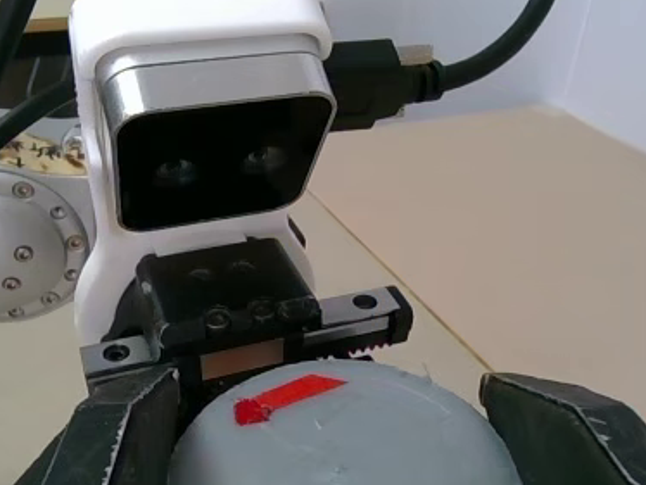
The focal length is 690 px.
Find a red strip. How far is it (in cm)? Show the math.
Location: (251, 411)
Endpoints: (236, 416), (336, 379)
Size in the image = sqrt((336 - 236)^2 + (416 - 379)^2) = 107 px
Real size: about 1.6 cm
Distance from the camera = focal length * real size / size in the image = 690 * 1.6 / 107 = 10.3 cm
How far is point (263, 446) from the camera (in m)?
0.093
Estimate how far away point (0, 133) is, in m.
0.137
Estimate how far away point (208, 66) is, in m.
0.112
